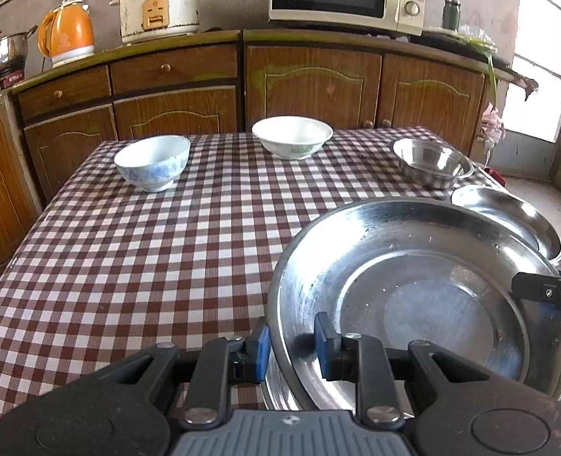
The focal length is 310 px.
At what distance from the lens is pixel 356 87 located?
2.583ft

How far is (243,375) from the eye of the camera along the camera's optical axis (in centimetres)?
9.7

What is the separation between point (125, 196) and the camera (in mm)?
472

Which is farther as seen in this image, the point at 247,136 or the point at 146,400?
the point at 247,136

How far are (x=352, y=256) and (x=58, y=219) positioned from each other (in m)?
0.457

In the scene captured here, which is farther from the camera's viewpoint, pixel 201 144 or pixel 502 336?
pixel 201 144

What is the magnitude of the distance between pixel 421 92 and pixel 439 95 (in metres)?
0.063

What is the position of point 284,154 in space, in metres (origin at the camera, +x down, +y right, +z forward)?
(-0.133, 0.006, 0.551)

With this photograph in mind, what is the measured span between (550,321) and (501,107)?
1.709 m

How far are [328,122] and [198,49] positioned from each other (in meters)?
0.417

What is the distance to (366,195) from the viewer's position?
483 mm

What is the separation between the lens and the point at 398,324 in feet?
0.560

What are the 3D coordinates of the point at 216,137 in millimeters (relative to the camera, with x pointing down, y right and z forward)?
(-211, -150, 690)

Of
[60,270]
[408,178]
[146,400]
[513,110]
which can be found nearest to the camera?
[146,400]

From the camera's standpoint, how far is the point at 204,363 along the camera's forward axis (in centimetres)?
8.1

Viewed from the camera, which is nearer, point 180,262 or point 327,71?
point 180,262

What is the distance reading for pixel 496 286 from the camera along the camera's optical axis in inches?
7.16

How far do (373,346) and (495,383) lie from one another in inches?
1.63

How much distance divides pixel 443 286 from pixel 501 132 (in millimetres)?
1211

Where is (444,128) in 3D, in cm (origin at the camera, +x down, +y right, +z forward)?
(-32.9, 51.7, 85.8)

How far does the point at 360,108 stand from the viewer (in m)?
0.821

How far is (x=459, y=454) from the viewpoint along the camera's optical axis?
0.127ft

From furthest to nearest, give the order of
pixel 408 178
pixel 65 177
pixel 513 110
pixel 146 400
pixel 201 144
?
pixel 513 110 > pixel 65 177 > pixel 201 144 > pixel 408 178 > pixel 146 400
